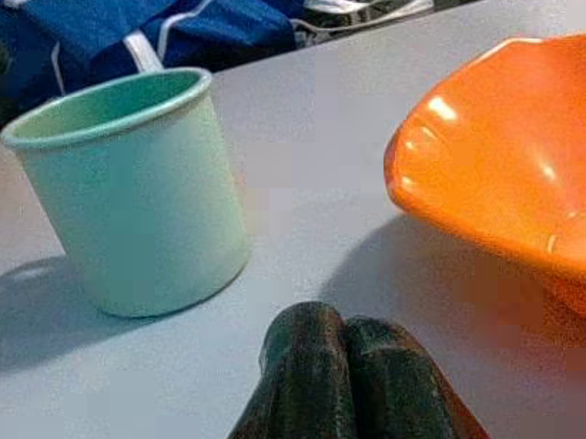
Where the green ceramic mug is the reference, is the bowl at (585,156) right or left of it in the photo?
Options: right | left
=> right
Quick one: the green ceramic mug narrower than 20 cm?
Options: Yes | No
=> Yes
